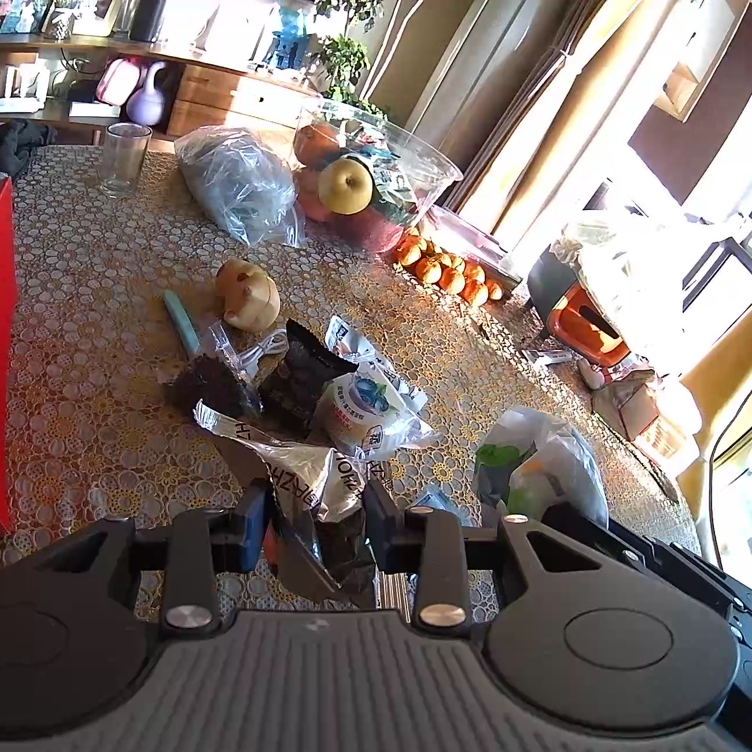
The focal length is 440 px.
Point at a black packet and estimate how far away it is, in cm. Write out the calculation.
Location: (290, 393)
Endpoints: (270, 416), (323, 343)
Apparent size = sqrt((323 - 270)^2 + (416 - 343)^2) = 90 px
True size: about 6.5 cm
Depth = focal length * true size / apparent size = 440 * 6.5 / 90 = 31.8 cm
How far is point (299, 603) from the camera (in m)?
0.231
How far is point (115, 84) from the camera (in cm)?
119.6
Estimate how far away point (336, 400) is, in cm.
30.1
